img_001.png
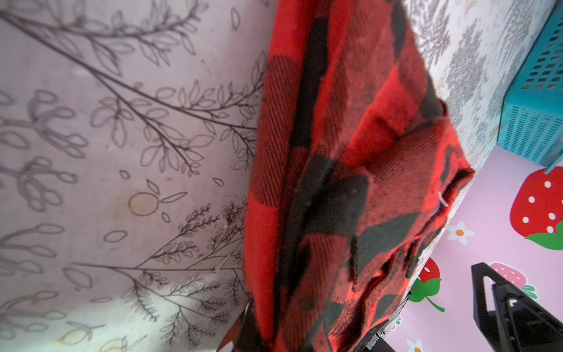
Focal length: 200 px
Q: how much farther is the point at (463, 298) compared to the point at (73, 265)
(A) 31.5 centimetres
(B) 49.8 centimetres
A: B
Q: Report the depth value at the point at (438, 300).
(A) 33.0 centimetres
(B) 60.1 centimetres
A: B
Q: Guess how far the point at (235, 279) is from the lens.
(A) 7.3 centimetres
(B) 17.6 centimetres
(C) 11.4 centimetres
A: C
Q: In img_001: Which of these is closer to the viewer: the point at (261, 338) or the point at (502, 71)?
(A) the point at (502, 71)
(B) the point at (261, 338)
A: B
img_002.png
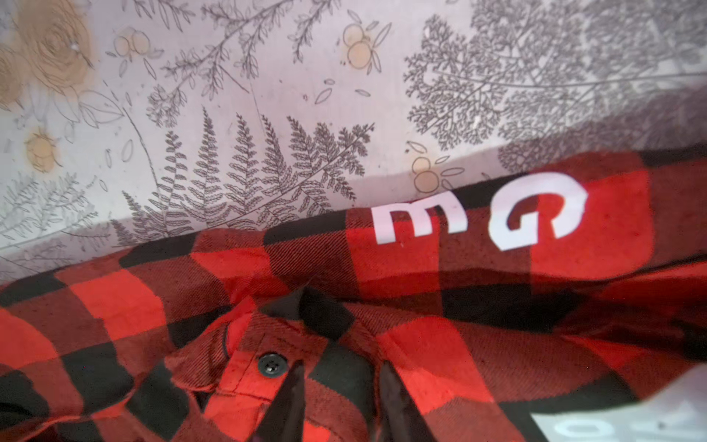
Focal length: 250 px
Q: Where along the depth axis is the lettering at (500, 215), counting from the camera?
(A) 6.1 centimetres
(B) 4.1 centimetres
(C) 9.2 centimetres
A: C
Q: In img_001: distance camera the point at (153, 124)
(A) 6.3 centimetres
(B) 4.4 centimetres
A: A
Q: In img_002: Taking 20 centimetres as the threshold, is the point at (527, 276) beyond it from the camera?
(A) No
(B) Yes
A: A
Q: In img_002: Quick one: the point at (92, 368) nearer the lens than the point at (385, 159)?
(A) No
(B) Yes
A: A
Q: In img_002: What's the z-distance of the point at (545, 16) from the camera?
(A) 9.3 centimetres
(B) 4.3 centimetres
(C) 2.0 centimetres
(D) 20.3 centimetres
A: A
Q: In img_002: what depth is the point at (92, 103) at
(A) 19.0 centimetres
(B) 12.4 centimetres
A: B
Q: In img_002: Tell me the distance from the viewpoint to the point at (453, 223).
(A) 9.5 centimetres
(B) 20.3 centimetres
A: A
